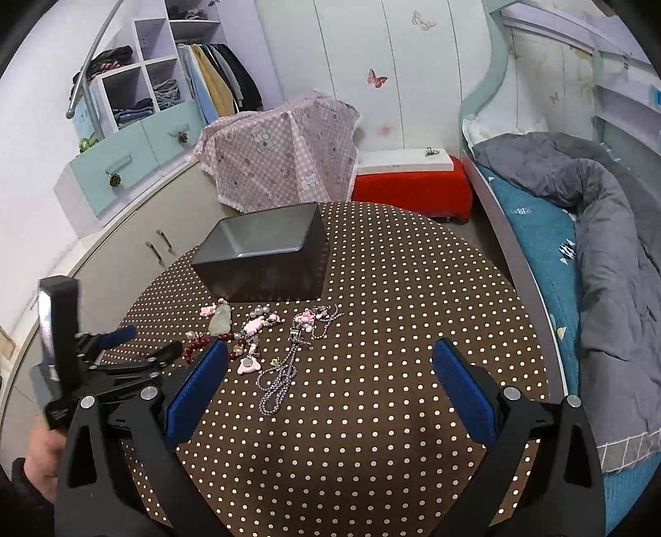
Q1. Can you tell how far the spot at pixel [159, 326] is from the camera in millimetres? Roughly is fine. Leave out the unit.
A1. 294

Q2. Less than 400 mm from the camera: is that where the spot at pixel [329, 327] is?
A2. yes

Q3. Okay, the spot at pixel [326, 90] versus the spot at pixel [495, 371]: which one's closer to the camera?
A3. spot at pixel [495, 371]

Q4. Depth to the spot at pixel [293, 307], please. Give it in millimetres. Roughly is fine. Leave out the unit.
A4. 271

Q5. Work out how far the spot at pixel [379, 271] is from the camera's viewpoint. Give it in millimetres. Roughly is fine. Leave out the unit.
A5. 282

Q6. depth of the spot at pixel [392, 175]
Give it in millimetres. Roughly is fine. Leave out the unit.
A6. 1288

